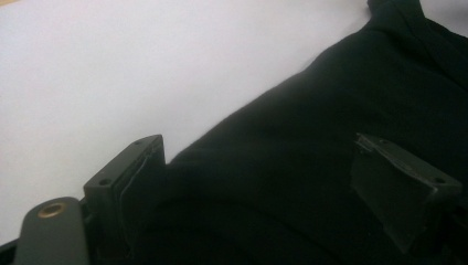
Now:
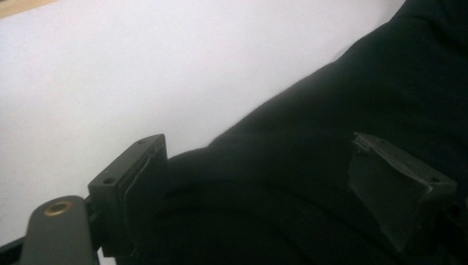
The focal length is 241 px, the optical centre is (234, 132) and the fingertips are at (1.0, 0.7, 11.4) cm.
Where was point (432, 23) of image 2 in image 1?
[392, 36]
